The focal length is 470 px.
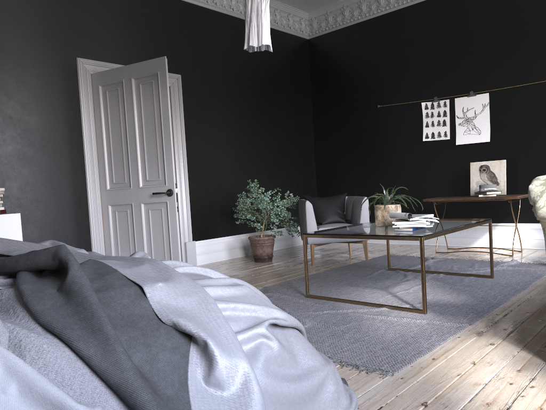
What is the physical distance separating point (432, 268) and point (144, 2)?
4.65 m

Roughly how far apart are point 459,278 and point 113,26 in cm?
471

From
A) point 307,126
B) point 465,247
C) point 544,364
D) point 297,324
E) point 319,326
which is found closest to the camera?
point 297,324

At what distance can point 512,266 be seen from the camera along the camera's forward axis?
16.3ft

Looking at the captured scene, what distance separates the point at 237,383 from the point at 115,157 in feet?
14.4

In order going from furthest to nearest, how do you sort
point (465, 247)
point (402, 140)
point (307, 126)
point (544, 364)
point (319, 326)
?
point (307, 126) → point (402, 140) → point (465, 247) → point (319, 326) → point (544, 364)

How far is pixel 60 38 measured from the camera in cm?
507

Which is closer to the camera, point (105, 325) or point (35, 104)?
point (105, 325)

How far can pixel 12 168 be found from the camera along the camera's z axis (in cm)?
471

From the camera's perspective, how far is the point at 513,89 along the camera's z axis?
6083 millimetres

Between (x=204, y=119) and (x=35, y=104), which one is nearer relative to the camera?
(x=35, y=104)

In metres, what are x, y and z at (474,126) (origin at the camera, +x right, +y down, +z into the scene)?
(2.74, -1.20, 6.44)

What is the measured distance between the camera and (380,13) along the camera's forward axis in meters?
7.22

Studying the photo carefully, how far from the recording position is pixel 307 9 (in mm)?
7878

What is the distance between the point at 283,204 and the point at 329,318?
2.93 m

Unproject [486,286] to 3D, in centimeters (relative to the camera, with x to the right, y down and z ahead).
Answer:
(184, 63, 409)

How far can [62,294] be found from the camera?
4.51 ft

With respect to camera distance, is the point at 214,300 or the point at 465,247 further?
the point at 465,247

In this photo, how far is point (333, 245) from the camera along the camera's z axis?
7.68 metres

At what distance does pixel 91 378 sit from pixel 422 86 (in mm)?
6682

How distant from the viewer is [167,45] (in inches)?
239

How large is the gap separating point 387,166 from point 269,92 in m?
2.19

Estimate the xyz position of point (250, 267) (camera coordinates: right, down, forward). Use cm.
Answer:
(-28, 67, 593)
